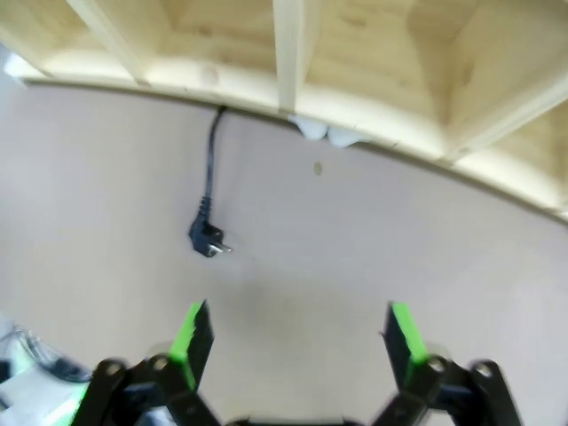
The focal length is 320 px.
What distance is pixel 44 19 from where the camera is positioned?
29.4cm

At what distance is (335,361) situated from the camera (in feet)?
1.22

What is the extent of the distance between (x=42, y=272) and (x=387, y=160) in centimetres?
51.8

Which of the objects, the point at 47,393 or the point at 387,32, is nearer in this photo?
the point at 387,32

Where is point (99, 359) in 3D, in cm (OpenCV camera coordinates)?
(-25.7, 19.5, 36.6)

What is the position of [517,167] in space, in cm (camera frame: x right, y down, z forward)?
(29.0, -6.6, 32.3)

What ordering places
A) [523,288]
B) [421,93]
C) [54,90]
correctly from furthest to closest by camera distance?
[54,90] → [523,288] → [421,93]

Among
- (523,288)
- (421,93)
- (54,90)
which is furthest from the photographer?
(54,90)

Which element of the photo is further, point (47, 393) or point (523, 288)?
point (47, 393)

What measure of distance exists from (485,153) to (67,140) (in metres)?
0.58

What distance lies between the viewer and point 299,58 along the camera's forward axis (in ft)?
0.77

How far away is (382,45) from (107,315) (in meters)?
0.49

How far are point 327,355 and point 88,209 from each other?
373 millimetres

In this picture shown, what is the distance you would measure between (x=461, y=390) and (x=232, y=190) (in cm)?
34.6

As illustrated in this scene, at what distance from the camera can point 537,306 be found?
1.228 ft

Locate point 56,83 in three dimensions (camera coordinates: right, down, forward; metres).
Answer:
(-0.387, -0.231, 0.411)

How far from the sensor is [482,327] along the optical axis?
0.37 m

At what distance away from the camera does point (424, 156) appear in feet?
1.12

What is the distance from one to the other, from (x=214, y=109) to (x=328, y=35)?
176 mm

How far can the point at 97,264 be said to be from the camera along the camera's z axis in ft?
1.25

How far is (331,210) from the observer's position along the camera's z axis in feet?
1.28

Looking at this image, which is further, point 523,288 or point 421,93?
point 523,288

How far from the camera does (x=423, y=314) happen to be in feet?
1.23
